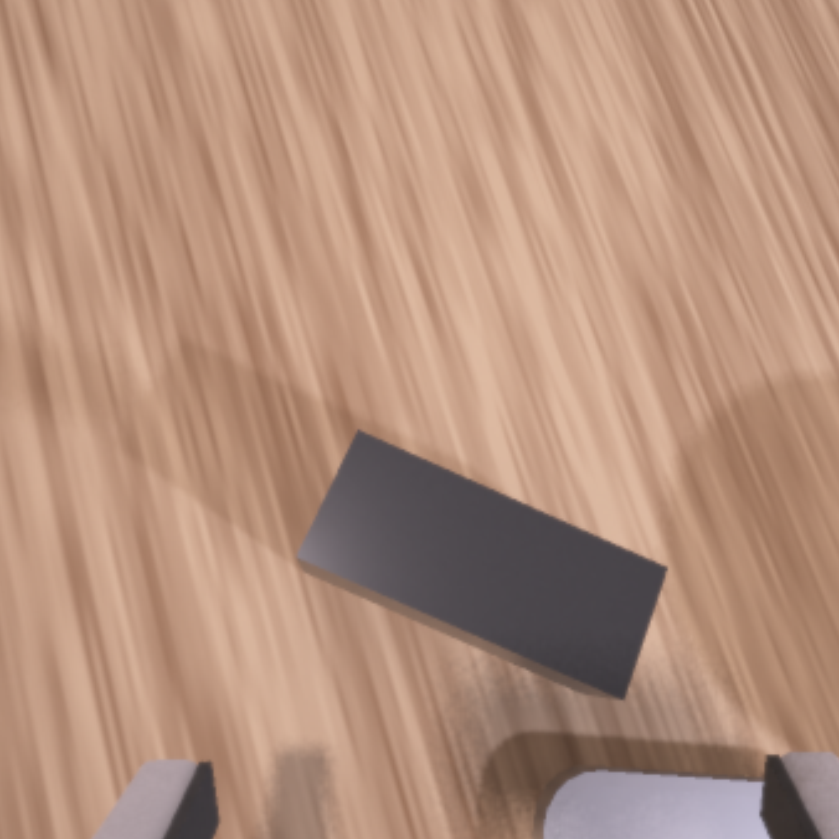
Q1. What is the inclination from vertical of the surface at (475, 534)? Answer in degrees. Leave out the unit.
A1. 90

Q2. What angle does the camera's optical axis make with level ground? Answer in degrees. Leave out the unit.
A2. 73

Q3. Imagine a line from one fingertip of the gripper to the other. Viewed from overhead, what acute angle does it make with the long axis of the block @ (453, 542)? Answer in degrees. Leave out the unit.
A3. 23

